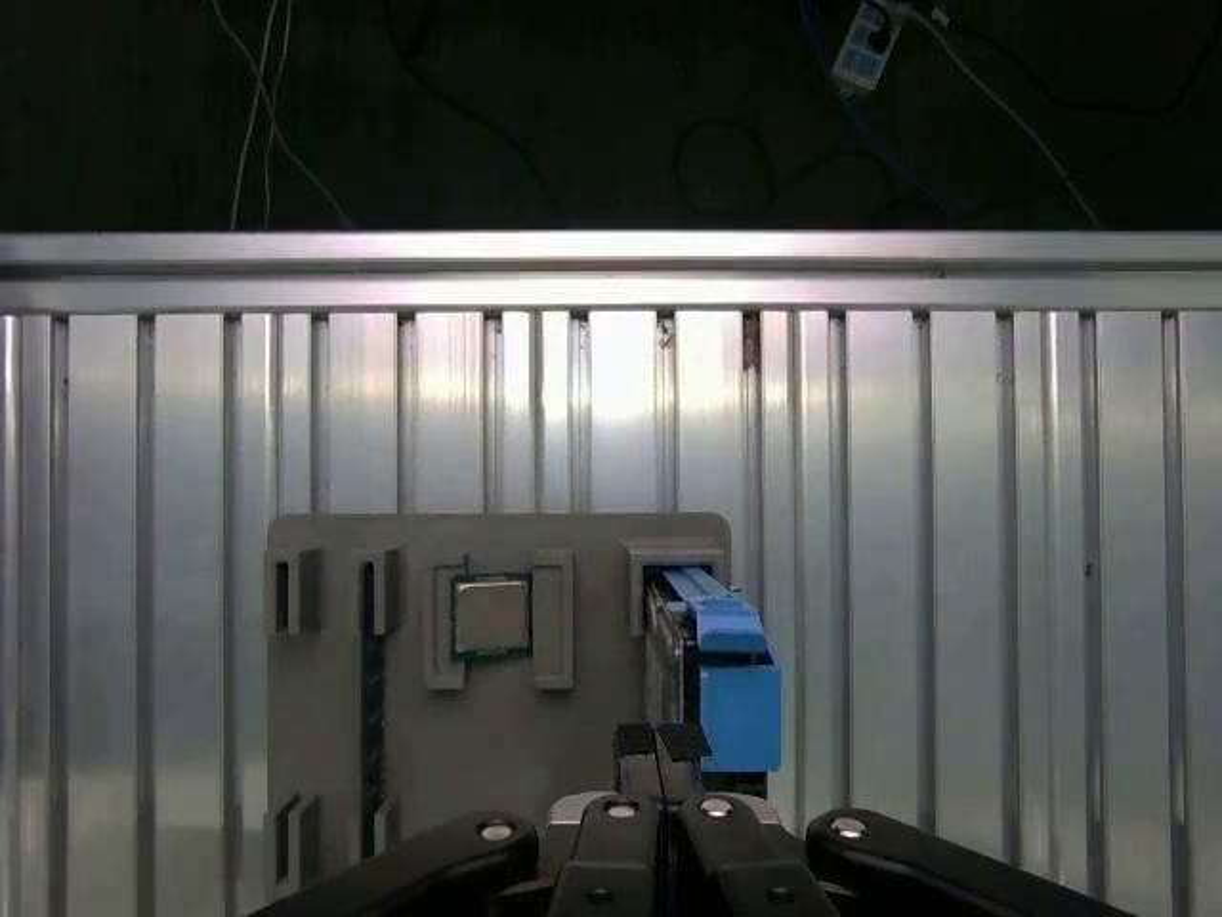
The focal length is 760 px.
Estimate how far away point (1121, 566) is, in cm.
35.5
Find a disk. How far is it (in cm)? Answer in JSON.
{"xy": [720, 660], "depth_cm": 19.2}
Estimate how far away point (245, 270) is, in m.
0.351
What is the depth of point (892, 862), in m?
0.106
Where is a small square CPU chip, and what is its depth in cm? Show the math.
Pixel: (491, 616)
Endpoints: (491, 577), (491, 654)
Size in the image = 654 - 577 = 77 px
Actual size ≈ 3.3 cm
Distance = focal length · actual size / size in the image = 760 · 3.3 / 77 = 32.6 cm
